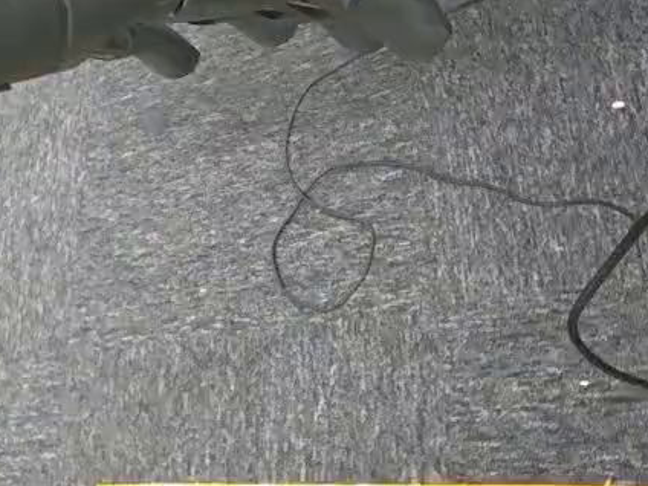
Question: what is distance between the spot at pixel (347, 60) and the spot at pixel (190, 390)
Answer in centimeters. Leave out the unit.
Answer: 42.8

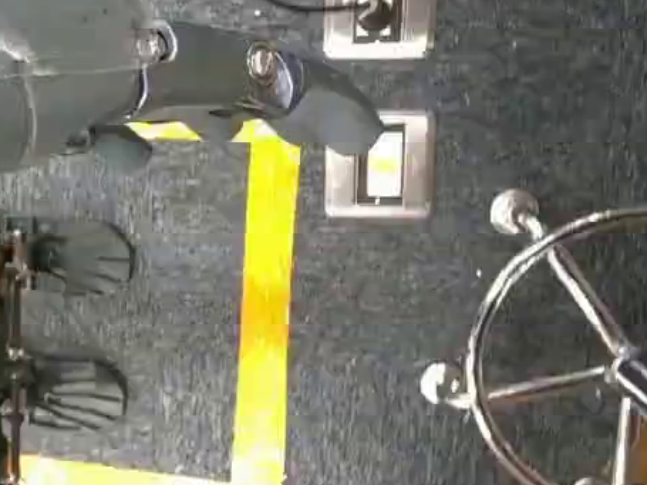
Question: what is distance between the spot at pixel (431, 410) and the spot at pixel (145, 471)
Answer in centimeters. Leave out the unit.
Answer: 42.7

